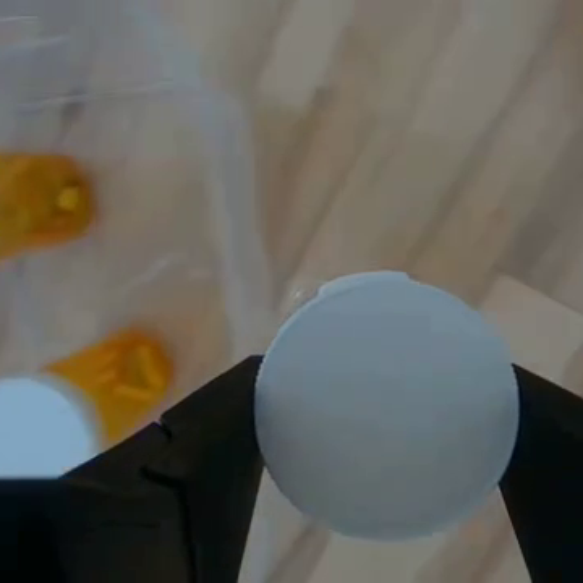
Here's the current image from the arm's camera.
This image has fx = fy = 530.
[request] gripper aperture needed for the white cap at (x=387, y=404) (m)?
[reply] 0.042 meters.
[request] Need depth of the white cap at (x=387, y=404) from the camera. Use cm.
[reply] 8.3 centimeters.
